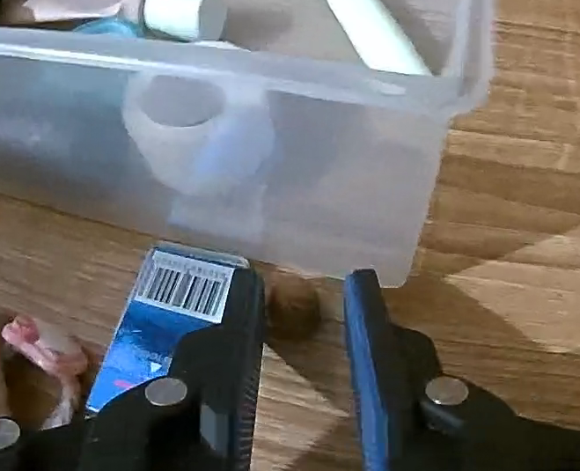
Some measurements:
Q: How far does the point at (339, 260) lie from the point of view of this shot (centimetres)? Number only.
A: 12.8
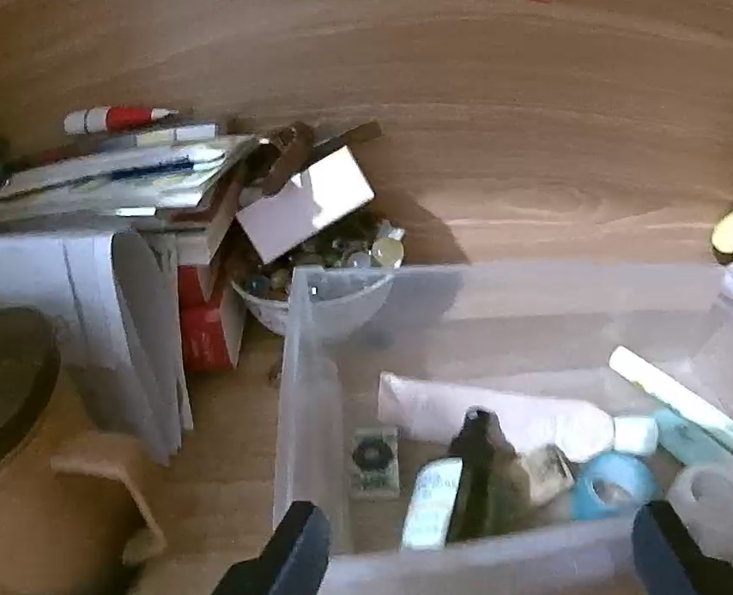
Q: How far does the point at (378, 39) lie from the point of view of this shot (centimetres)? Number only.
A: 30.9
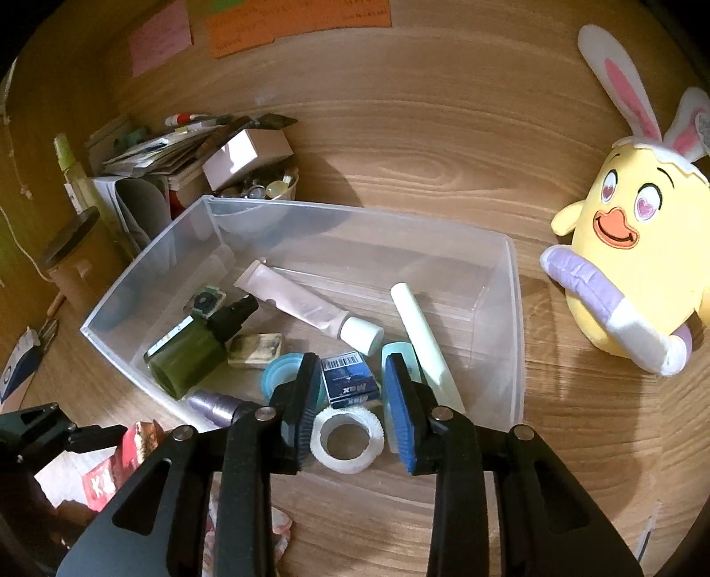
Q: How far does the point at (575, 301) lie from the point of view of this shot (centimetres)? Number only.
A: 15.7
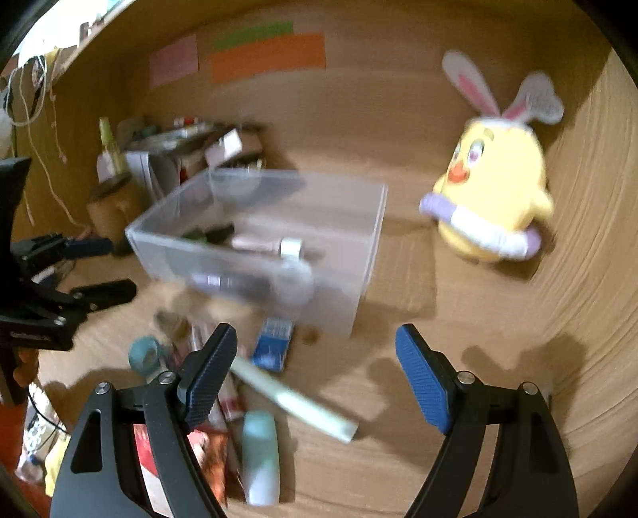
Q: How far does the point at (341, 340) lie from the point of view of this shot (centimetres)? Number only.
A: 20.6
